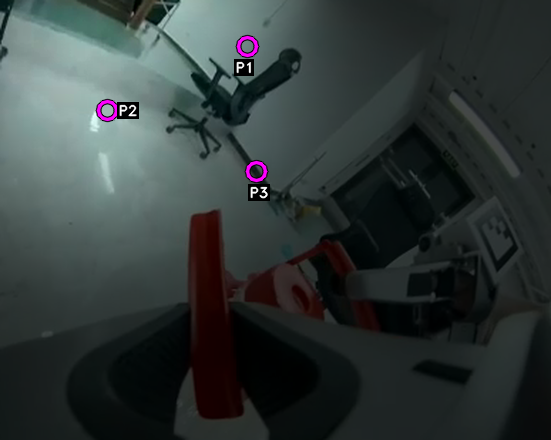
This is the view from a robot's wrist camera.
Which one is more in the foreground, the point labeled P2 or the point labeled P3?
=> point labeled P2
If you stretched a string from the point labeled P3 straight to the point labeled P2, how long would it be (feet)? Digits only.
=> 5.9
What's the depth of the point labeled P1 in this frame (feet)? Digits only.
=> 8.4
